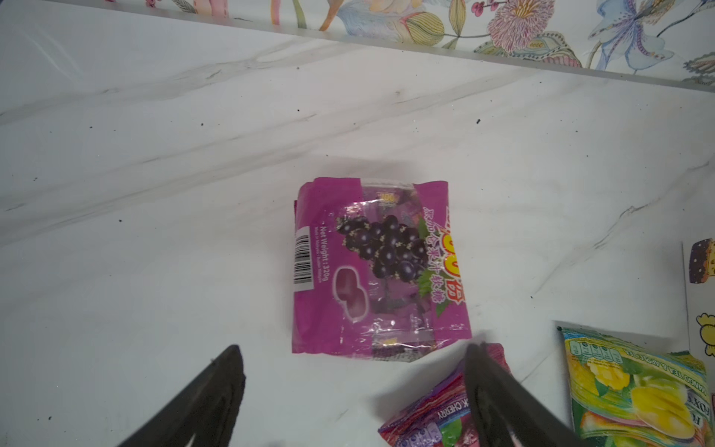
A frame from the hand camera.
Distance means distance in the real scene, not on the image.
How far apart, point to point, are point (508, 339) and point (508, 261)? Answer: 7.6 centimetres.
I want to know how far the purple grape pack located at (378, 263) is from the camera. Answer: 19.8 centimetres.
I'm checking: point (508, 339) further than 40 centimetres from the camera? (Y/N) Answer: N.
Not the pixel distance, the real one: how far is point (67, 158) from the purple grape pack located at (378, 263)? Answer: 33.0 centimetres.
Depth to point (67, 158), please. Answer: 25.6 centimetres.
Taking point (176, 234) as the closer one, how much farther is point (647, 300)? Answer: 4.0 centimetres.
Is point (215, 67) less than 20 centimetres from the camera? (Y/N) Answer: N.
